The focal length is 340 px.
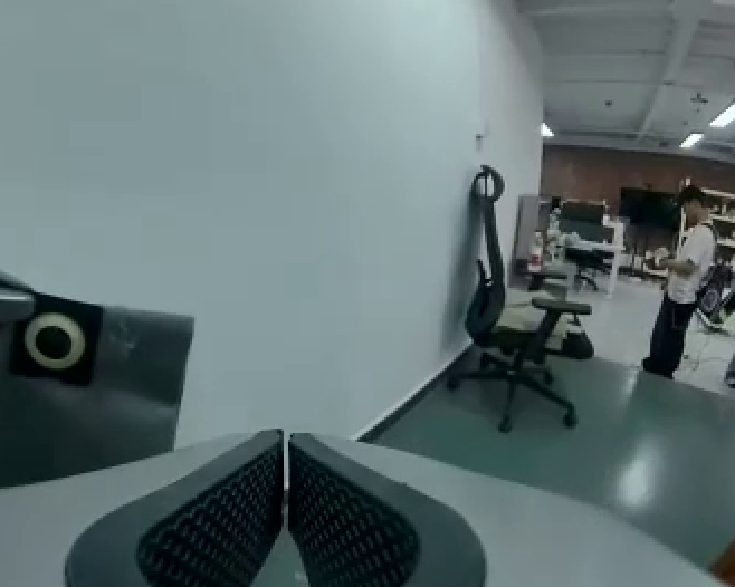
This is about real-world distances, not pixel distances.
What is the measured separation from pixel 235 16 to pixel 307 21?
20.2cm

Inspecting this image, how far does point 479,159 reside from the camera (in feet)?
5.310

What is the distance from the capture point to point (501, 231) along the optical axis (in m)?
2.167

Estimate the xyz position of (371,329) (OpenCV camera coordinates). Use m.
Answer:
(0.017, 0.120, 1.154)

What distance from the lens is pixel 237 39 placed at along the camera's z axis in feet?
1.701

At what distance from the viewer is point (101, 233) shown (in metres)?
0.427

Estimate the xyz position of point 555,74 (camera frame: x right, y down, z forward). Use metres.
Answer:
(2.320, -2.465, 3.422)

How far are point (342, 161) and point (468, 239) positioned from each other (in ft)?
3.347

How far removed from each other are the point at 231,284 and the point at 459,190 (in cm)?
115.4

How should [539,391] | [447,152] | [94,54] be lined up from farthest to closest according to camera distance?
[539,391] → [447,152] → [94,54]

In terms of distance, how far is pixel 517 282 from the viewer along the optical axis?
264.0 centimetres

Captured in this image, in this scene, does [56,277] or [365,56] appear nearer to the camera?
[56,277]

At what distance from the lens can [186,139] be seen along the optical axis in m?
0.502

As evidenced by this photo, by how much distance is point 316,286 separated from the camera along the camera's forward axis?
2.881 feet

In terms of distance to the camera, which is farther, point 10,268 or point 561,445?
point 561,445

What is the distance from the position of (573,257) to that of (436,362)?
419.1 centimetres

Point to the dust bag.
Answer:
(94, 409)

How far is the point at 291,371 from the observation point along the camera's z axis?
88.5cm
